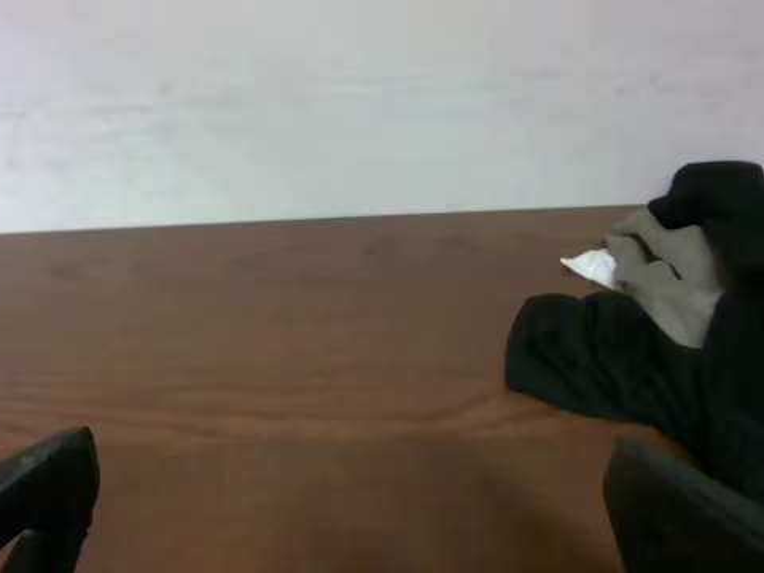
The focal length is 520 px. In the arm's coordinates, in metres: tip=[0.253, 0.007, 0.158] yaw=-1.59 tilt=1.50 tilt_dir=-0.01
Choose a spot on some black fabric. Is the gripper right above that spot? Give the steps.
Black fabric: pixel (755, 398)
Going straight down, the gripper lands: below the picture
Gap right in the picture ≈ 0.198 m
Gap up in the picture ≈ 0.141 m
Picture right, in the arm's axes = (cos(yaw), sin(yaw)) = (cos(-1.59), sin(-1.59)) = (-0.019, -1.000)
Picture up, in the arm's axes = (-sin(yaw), cos(yaw)) = (1.000, -0.019)
Move = gap right × picture right + gap up × picture up = 0.198 × (-0.019, -1.000) + 0.141 × (1.000, -0.019) = (0.137, -0.201) m
Goal = tip + move = (0.253, 0.007) + (0.137, -0.201) = (0.390, -0.194) m
Distance to move = √(0.137² + (-0.201)²) = 0.243 m
Lined up (within 0.02 m)? 0.243 ≥ 0.02, so no
